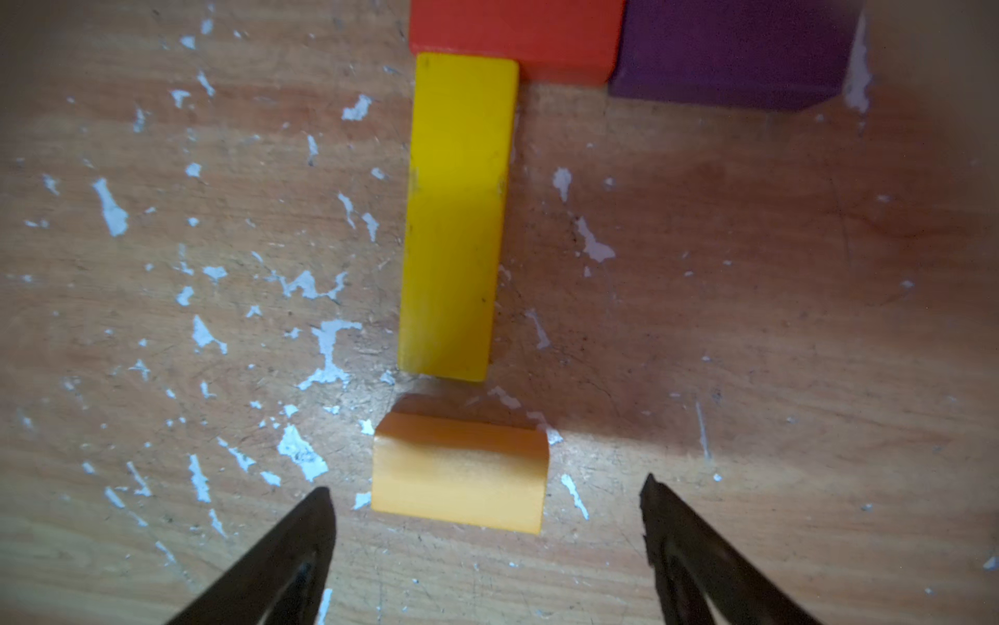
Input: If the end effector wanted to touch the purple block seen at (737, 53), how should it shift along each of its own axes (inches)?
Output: Right 2.6 in; up 4.0 in; forward 2.0 in
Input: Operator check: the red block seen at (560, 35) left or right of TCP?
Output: Right
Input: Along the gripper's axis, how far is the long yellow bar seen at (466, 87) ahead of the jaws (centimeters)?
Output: Roughly 5.4 cm
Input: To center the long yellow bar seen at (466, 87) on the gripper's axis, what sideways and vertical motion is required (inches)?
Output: Left 0.3 in; up 3.7 in
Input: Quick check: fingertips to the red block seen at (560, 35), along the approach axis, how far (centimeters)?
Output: Roughly 5.5 cm
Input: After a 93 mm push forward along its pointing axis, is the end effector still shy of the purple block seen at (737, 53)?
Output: Nope
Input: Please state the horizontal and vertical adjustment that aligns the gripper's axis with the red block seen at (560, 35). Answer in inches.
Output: Right 0.7 in; up 4.2 in
